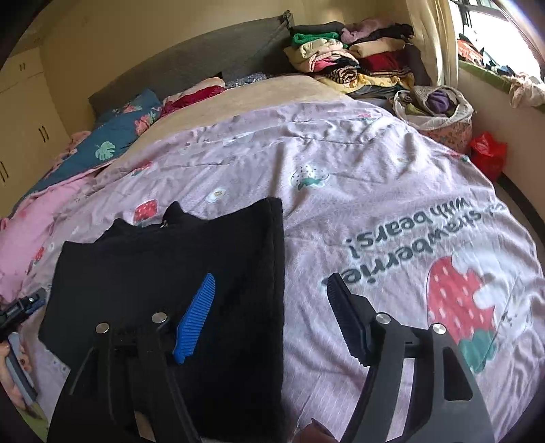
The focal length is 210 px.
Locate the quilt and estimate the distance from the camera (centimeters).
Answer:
[375,191], 23.0 centimeters

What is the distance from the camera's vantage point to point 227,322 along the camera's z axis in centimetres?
14.5

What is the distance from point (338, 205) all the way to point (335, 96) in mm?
585

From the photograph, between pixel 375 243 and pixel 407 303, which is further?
pixel 375 243

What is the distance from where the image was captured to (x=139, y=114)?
0.983 m

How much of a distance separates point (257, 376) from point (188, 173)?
372mm

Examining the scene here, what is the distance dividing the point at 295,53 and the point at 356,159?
146.4cm

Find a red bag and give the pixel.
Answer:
(487, 153)

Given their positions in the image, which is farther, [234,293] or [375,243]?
[375,243]

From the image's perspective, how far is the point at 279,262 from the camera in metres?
0.170

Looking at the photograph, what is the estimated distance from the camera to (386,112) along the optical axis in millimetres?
441

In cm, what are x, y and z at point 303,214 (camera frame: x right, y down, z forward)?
(3.6, -1.1, 22.8)

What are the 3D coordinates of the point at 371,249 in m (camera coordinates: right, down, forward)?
(0.095, 0.024, 0.181)

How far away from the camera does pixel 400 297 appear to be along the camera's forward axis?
141 mm

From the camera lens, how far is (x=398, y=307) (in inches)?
5.33

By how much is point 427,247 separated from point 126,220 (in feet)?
1.455

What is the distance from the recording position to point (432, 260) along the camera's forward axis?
0.151m

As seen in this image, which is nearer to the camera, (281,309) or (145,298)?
(281,309)

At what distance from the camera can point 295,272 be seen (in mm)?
186
